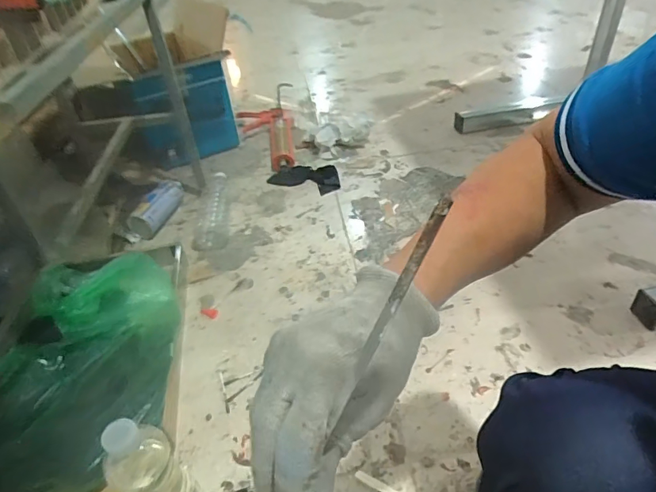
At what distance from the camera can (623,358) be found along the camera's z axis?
2.209ft

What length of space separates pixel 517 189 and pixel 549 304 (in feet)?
1.77

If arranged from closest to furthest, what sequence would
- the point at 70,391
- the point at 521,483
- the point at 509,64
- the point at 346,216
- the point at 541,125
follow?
the point at 521,483 < the point at 541,125 < the point at 70,391 < the point at 346,216 < the point at 509,64

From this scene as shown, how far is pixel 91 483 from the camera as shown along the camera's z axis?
0.53 meters

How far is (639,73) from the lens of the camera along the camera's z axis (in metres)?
0.25

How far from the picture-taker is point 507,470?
0.27 meters

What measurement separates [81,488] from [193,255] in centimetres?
50.0

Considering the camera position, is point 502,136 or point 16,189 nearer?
point 16,189

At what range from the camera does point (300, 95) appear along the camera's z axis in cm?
156.1

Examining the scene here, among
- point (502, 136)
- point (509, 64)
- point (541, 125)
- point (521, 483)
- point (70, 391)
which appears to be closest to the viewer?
point (521, 483)

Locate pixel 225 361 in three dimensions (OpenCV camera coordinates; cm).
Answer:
(-16.9, 19.1, 73.1)

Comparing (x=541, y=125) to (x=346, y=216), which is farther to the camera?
(x=346, y=216)

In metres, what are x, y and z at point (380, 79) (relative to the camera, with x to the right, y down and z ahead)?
(0.192, -0.610, 1.617)

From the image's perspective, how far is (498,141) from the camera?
1.19 metres

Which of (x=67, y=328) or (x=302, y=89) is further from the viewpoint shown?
(x=302, y=89)

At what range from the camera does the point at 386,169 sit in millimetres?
1154

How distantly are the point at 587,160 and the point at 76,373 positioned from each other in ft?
1.77

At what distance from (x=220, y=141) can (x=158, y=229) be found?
1.374 feet

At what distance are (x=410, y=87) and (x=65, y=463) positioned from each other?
1407 mm

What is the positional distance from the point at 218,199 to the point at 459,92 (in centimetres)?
85.6

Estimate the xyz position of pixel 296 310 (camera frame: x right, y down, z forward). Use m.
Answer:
(-0.059, 0.118, 0.816)

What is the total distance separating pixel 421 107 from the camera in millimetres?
1391

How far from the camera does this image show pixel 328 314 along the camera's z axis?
0.25m
